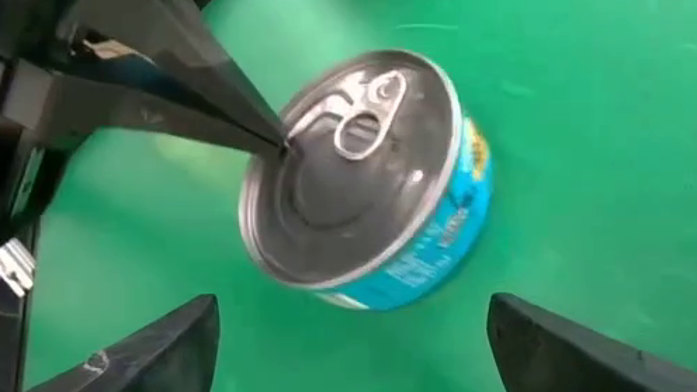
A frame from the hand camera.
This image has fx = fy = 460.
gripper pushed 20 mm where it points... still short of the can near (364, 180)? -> yes
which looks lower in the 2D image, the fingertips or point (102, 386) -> Point (102, 386) is lower in the 2D image.
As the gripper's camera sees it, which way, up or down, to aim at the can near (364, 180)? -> Up, in the image.
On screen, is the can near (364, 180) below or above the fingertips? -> The can near (364, 180) appears above the fingertips in the photo.
